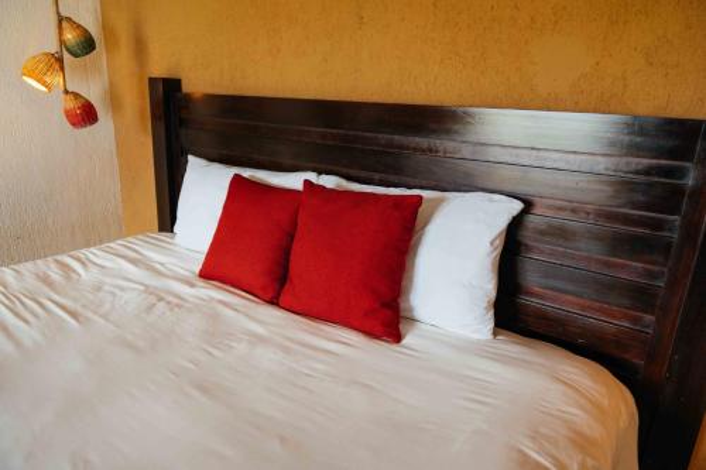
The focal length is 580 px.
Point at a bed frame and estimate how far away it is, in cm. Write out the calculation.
Pixel: (561, 243)
Edge pixels: (154, 78), (705, 306)
Span in the image = √((705 - 154)² + (306 - 78)²) = 596 px
Real span ≈ 169.6 cm
Distance from the camera = focal length · real span / span in the image = 580 · 169.6 / 596 = 165.0 cm
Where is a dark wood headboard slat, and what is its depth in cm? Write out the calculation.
Pixel: (469, 124)
Edge pixels: (181, 103), (698, 137)
Span in the image = √((698 - 181)² + (137 - 103)²) = 518 px
Real span ≈ 151.1 cm
Distance from the camera = focal length · real span / span in the image = 580 · 151.1 / 518 = 169.2 cm
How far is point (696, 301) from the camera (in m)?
1.51
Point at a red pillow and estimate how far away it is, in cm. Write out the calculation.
Pixel: (350, 258)
Edge pixels: (345, 325), (356, 192)
Span in the image = √((356 - 345)² + (325 - 192)²) = 133 px
Real span ≈ 38.1 cm
Distance from the camera = focal length · real span / span in the image = 580 · 38.1 / 133 = 166.2 cm
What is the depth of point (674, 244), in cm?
152.0
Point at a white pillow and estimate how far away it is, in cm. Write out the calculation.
Pixel: (451, 256)
Edge pixels: (429, 191), (477, 338)
Span in the image = √((477 - 429)² + (338 - 191)²) = 155 px
Real span ≈ 44.2 cm
Distance from the camera = focal length · real span / span in the image = 580 · 44.2 / 155 = 165.4 cm
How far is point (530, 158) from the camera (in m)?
1.67
